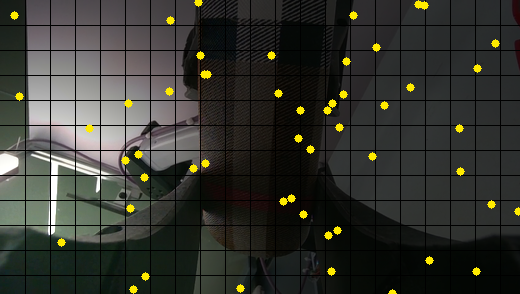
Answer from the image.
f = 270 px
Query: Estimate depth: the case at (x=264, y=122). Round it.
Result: 11 centimeters
